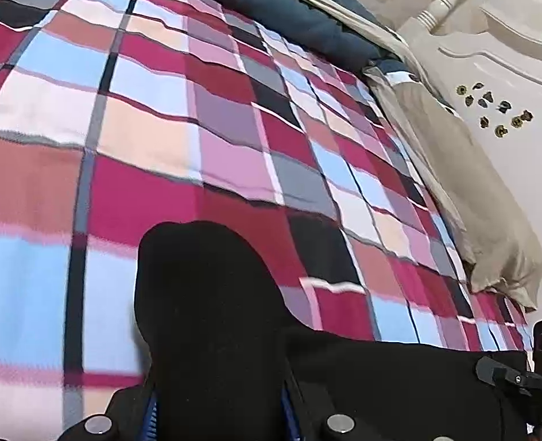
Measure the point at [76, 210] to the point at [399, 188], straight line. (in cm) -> 42.9cm
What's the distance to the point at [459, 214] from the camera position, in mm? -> 509mm
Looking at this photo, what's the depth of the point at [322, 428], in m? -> 0.076m
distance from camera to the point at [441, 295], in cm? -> 37.2cm
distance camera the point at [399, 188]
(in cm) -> 47.4cm
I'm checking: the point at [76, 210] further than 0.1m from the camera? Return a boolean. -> true
